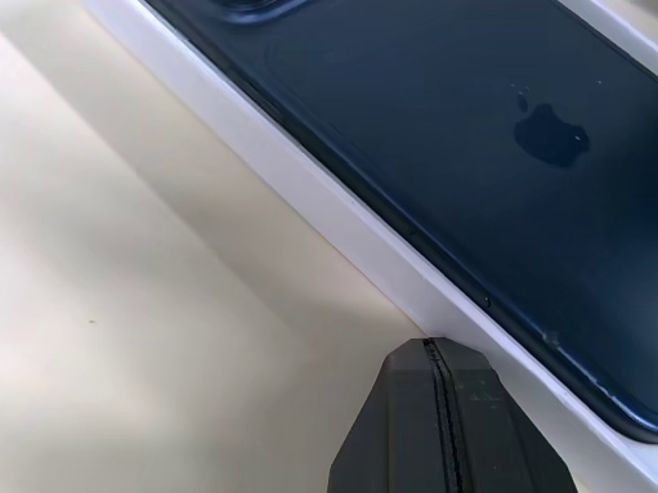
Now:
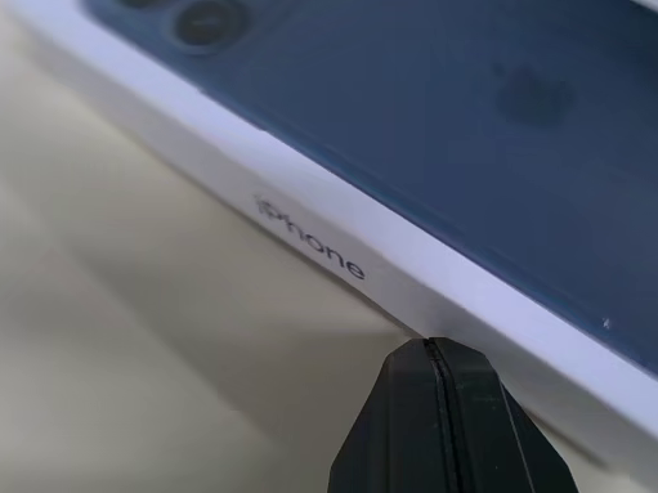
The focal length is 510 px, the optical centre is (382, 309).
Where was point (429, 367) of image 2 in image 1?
on the gripper
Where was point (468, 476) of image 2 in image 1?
on the gripper
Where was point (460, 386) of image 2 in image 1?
on the gripper
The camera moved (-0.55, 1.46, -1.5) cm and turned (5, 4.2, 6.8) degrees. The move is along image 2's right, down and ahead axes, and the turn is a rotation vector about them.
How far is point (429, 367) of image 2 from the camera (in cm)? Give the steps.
Match in image 1: it moves with the camera, so can't triangulate
Depth by eye ≈ 7.7 cm
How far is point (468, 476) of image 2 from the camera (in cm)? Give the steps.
Match in image 1: it moves with the camera, so can't triangulate
Depth by eye ≈ 6.0 cm
